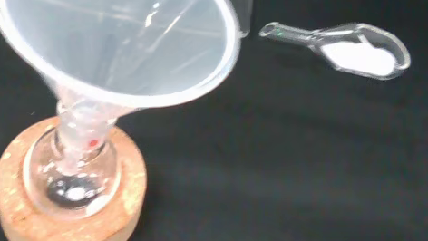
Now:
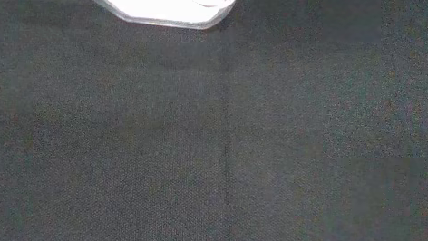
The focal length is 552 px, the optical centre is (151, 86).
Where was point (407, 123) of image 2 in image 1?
out of view
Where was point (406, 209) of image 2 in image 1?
out of view
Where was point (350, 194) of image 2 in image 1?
out of view
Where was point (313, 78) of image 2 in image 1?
out of view
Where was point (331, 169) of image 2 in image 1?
out of view
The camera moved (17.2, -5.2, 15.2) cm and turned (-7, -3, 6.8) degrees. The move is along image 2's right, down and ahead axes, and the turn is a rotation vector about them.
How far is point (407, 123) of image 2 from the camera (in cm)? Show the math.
Match in image 1: out of view, so can't triangulate
Depth ≈ 24.5 cm
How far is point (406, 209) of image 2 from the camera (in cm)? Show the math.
Match in image 1: out of view, so can't triangulate
Depth ≈ 22.5 cm
